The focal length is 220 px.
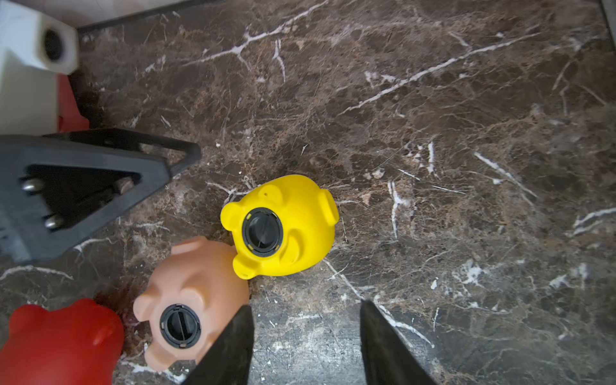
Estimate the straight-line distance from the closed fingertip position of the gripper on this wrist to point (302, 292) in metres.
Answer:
0.211

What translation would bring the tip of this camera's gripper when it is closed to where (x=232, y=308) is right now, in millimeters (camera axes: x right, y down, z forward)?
(-81, 66, 136)

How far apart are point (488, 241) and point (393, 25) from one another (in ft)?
1.006

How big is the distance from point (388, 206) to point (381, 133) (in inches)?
3.71

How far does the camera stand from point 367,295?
27.9 cm

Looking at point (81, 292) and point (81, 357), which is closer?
point (81, 357)

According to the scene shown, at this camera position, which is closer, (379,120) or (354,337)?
(354,337)

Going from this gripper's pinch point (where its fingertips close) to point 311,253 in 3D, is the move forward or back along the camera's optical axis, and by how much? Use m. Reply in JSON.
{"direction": "forward", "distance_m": 0.116}

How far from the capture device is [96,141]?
0.611 ft

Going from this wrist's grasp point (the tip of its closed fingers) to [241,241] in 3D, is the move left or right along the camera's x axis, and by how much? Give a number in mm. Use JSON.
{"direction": "left", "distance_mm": 68}

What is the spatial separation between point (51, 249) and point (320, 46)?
357 millimetres

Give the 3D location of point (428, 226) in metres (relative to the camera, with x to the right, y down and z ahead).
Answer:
(0.157, 0.043, 0.278)

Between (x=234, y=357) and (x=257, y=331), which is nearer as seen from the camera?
(x=234, y=357)

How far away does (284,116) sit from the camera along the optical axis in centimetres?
32.6

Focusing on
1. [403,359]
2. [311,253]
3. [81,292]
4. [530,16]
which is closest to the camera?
[403,359]

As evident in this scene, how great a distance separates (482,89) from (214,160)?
1.280ft

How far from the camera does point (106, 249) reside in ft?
1.128

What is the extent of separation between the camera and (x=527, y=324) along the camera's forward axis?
0.250 metres

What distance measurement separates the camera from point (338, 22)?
33.1cm

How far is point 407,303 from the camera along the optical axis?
27.1cm

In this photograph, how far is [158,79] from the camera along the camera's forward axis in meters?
0.368

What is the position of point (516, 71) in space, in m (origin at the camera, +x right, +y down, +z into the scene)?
(0.277, -0.149, 0.284)

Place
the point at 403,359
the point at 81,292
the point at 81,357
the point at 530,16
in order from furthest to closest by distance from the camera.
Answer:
1. the point at 81,292
2. the point at 530,16
3. the point at 81,357
4. the point at 403,359

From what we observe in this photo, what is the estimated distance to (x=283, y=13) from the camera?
0.347 meters

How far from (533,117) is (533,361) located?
10.75 inches

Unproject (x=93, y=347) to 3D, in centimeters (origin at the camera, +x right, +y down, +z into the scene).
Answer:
(-25.8, 17.6, 26.0)

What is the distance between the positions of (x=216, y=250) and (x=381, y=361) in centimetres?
21.3
